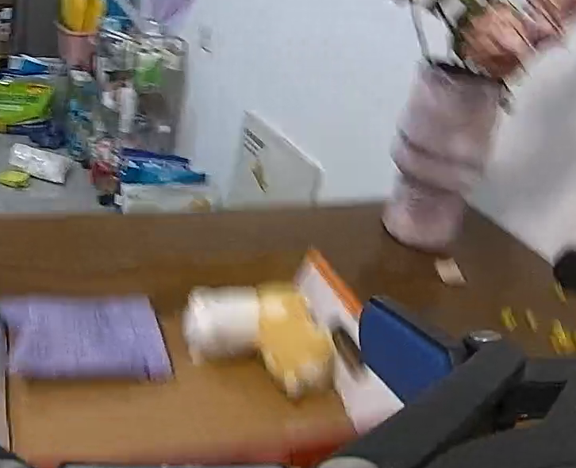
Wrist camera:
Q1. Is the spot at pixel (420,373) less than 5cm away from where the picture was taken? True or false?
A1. False

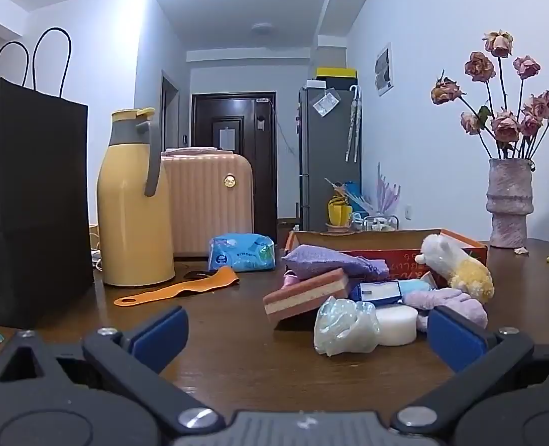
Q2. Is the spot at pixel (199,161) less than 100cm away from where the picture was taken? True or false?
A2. True

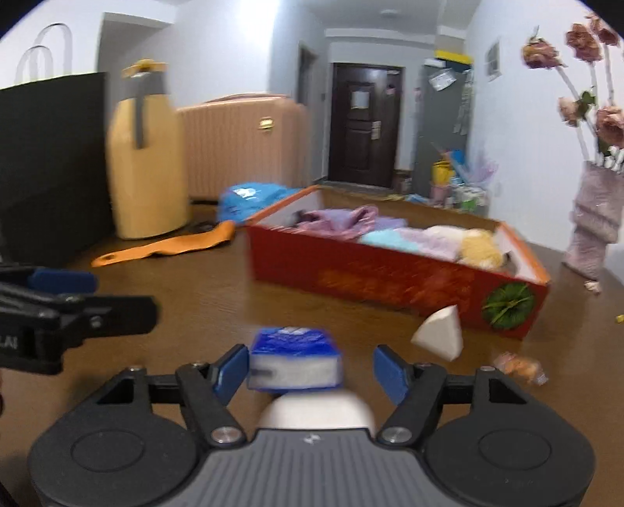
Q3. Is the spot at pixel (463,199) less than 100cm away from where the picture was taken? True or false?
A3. False

